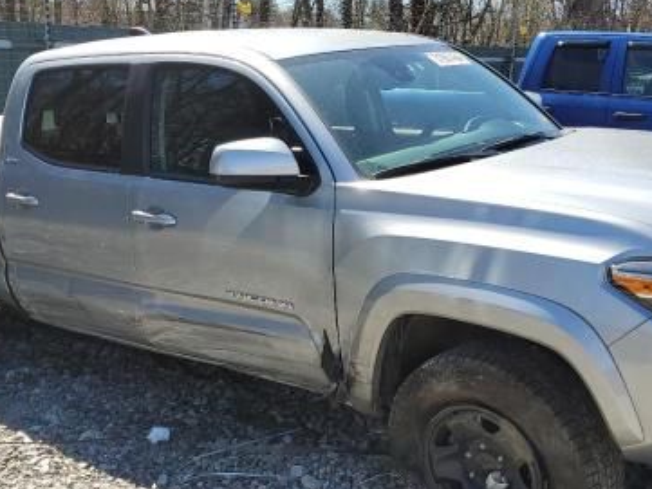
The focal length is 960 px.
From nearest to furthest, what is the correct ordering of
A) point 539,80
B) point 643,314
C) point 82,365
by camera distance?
point 643,314, point 82,365, point 539,80

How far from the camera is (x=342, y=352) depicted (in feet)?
11.7

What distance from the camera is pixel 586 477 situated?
120 inches

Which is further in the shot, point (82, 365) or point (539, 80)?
point (539, 80)

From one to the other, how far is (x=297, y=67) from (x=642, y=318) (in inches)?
69.7

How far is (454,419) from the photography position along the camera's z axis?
10.8 ft

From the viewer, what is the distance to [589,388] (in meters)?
2.94

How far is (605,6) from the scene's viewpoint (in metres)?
22.9

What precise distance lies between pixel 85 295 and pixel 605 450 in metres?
2.49

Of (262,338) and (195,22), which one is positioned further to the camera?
(195,22)

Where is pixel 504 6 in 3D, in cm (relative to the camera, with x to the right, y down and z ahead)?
(409, -544, 2216)

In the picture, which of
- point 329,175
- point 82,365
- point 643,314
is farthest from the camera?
point 82,365

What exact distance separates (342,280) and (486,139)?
0.97 metres

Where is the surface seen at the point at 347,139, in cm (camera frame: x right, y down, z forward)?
(8, -39, 366)

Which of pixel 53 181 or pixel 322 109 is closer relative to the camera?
pixel 322 109

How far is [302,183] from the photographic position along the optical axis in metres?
3.56

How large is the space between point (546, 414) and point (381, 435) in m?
1.40

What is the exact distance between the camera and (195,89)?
4097 millimetres

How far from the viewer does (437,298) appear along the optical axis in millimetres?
3168

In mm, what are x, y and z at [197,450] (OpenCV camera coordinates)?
(-571, 918, 4251)

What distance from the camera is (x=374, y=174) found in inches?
139

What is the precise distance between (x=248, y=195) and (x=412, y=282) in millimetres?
837

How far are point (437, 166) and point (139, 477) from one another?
180cm
